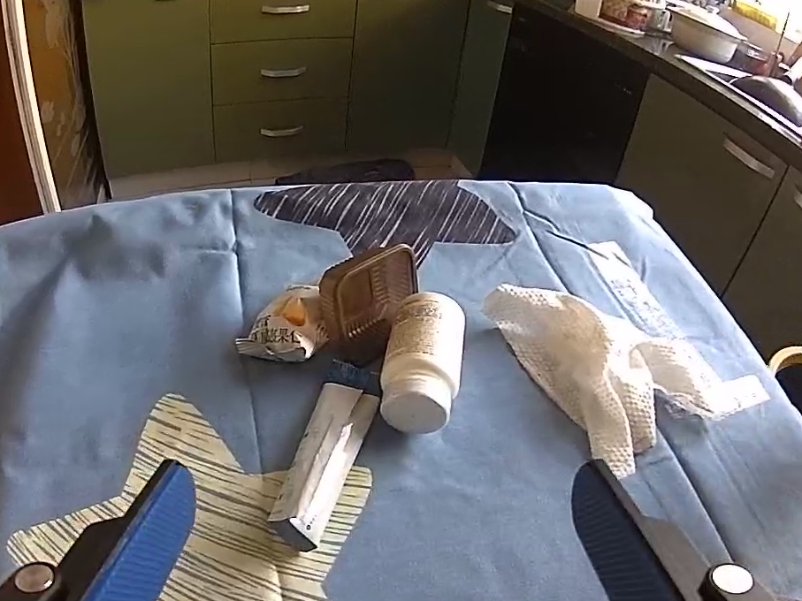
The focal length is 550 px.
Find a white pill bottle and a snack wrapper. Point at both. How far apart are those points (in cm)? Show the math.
White pill bottle: at (423, 360), depth ≈ 30.4 cm
Snack wrapper: at (281, 329), depth ≈ 33.3 cm
Difference across the image ≈ 8.7 cm
Depth difference = 33.3 - 30.4 = 2.9 cm
Straight-line distance = √(difference across the image² + depth difference²) = √(8.7² + 2.9²) = 9.2 cm
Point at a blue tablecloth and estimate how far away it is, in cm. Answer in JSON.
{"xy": [476, 585], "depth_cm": 25.7}
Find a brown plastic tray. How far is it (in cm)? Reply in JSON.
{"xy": [370, 298], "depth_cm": 34.2}
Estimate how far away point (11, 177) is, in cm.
102.8
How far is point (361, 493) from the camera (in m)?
0.291
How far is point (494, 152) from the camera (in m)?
1.670
